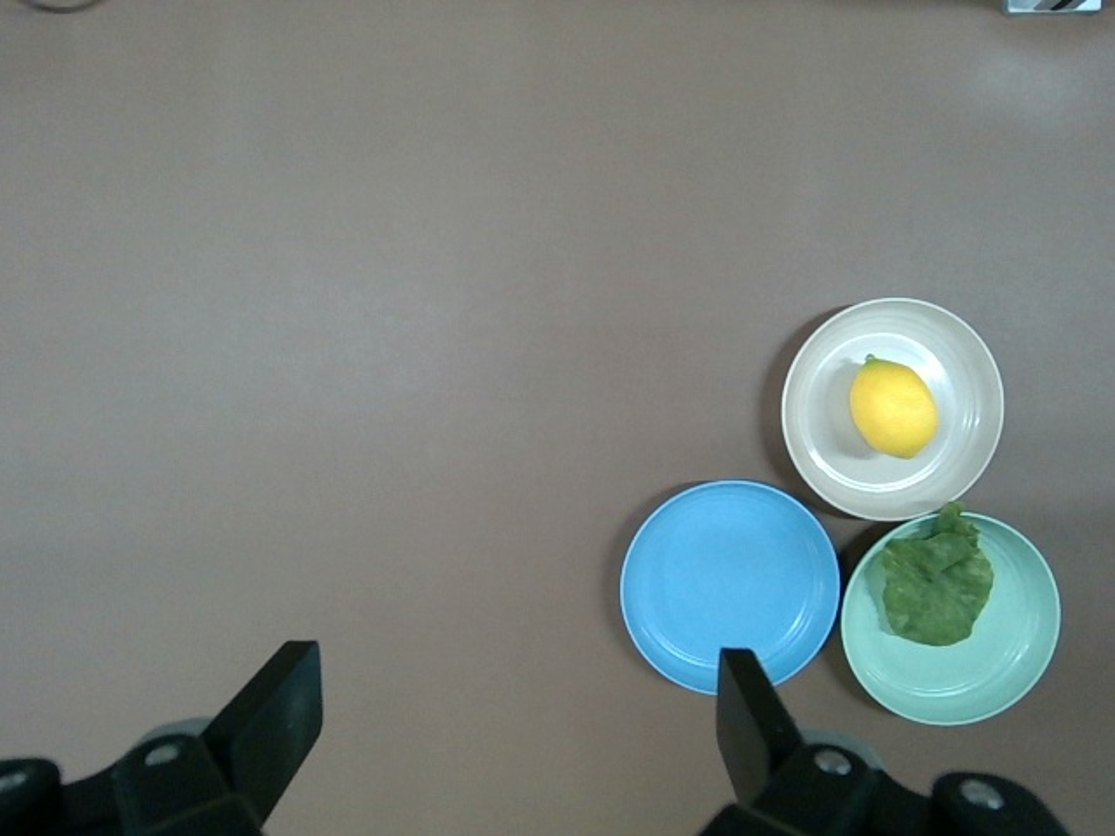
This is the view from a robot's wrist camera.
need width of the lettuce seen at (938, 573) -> 0.104 m or so.
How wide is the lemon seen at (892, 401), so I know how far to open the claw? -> Approximately 0.074 m.
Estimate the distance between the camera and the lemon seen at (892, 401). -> The lemon seen at (892, 401) sits about 0.552 m away.
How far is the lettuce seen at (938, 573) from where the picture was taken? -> About 0.608 m from the camera.
